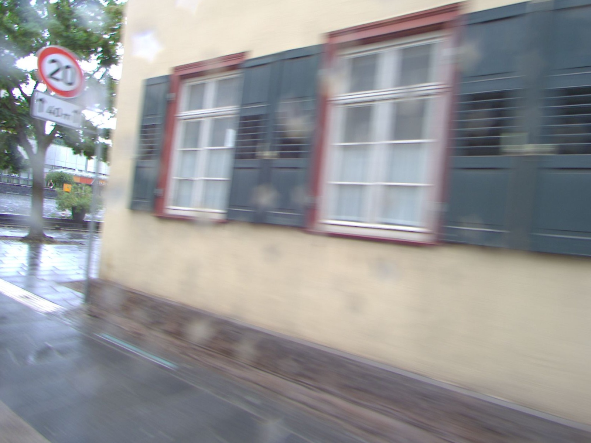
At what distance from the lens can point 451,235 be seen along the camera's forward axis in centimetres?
244

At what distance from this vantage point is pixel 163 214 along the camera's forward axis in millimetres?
4050

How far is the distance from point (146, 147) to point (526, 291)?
12.6 ft

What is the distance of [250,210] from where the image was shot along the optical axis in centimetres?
333

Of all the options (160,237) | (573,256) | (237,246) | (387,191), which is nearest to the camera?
(573,256)

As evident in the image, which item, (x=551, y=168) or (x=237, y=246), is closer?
(x=551, y=168)

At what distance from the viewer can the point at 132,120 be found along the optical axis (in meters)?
4.41

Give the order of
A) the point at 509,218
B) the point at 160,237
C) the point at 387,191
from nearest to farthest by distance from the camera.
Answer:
the point at 509,218, the point at 387,191, the point at 160,237

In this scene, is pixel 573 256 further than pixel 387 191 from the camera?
No

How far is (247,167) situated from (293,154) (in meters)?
0.50

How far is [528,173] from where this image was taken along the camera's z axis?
2.26 m

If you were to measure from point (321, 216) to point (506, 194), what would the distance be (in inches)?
52.7

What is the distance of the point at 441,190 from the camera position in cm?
257

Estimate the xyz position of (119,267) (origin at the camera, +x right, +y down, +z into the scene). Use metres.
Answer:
(-2.12, 0.53, 4.33)

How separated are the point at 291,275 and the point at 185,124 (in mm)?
2254

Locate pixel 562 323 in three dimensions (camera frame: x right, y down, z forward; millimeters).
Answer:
(1548, 572, 2144)

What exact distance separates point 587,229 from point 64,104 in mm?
5373

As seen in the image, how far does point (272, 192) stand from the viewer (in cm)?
320

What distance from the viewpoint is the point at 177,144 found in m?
4.12

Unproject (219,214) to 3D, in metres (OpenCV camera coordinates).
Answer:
(-0.77, -0.07, 3.70)

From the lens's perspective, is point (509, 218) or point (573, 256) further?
point (509, 218)

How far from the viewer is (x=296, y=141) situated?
309 cm

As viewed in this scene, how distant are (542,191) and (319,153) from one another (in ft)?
5.20
